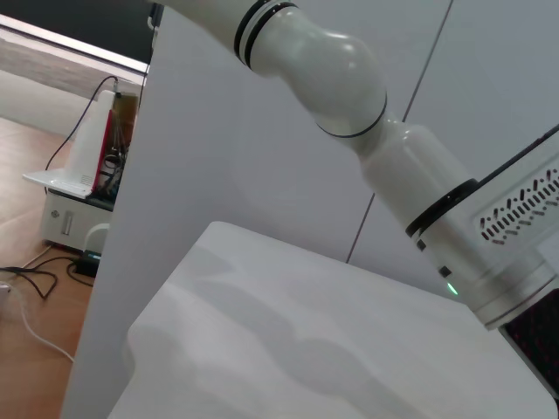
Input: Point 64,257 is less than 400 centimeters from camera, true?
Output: yes
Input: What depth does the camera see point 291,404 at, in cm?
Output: About 42.0 centimeters from the camera.
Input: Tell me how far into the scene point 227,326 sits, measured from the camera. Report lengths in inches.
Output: Looks like 19.7 inches.
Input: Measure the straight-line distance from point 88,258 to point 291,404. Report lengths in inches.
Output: Close to 74.1 inches.
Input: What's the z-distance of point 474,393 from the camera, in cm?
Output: Roughly 54.6 centimeters.
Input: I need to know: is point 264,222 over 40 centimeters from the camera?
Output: yes
